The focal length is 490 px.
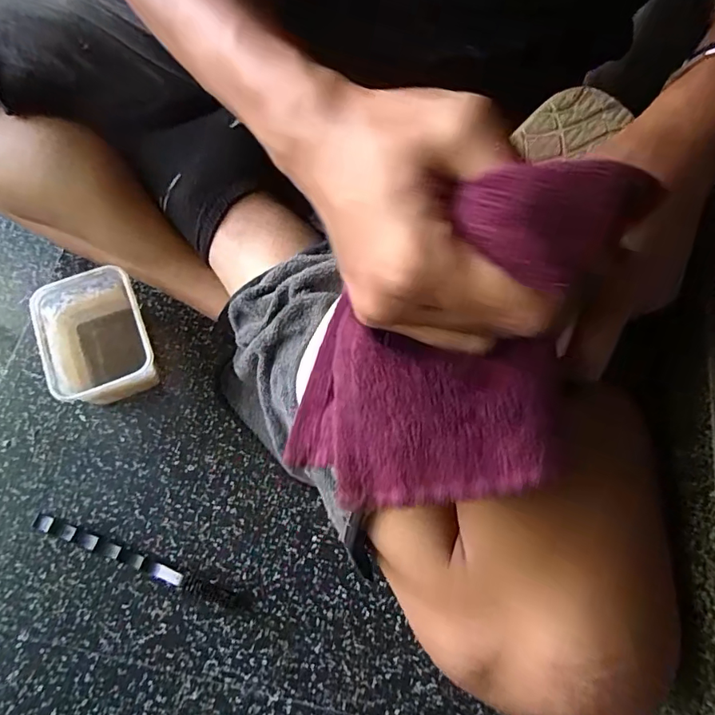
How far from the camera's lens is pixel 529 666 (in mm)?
217

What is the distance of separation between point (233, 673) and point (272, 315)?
0.874ft

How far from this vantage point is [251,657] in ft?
1.18

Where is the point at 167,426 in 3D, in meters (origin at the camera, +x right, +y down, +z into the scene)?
(-0.165, 0.060, 0.419)

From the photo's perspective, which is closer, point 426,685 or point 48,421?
point 426,685

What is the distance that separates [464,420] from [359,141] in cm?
11.7

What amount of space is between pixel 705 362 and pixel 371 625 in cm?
28.7

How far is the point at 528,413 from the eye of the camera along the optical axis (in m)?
0.20

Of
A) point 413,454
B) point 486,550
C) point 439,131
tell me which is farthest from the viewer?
point 486,550

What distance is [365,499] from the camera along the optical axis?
20.8cm

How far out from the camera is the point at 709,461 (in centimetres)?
26.1

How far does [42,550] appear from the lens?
37.8cm

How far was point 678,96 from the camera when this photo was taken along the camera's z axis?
0.24 m

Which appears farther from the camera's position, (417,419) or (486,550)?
(486,550)

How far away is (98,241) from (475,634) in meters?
0.37

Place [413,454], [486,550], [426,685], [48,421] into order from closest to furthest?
[413,454] < [486,550] < [426,685] < [48,421]

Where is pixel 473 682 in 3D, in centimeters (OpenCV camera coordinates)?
(5.6, 15.8, 23.9)

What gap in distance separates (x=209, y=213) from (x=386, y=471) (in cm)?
25.6

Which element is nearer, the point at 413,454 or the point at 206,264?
the point at 413,454

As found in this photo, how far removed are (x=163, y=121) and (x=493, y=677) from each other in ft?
1.42

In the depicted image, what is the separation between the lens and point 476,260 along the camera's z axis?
0.17 meters

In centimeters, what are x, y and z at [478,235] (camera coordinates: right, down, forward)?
(4.0, -4.1, 16.5)

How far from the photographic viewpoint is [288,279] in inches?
12.07
